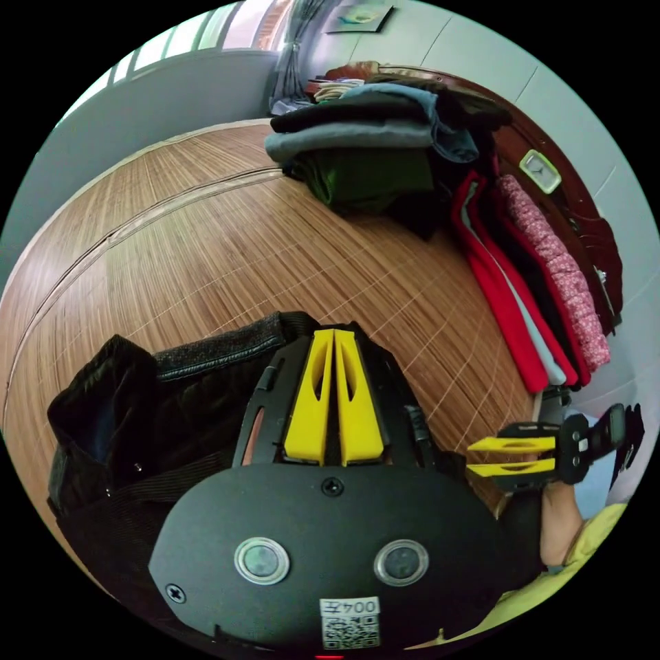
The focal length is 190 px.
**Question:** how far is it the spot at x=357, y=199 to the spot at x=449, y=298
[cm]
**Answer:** 33.6 centimetres.

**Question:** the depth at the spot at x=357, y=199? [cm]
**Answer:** 41.2 centimetres.

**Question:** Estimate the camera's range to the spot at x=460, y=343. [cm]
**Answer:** 37.5 centimetres.

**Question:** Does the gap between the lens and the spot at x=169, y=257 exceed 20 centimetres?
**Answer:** Yep.

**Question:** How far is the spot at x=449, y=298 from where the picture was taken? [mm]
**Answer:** 429 millimetres.

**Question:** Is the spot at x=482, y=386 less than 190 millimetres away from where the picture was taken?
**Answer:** Nope.

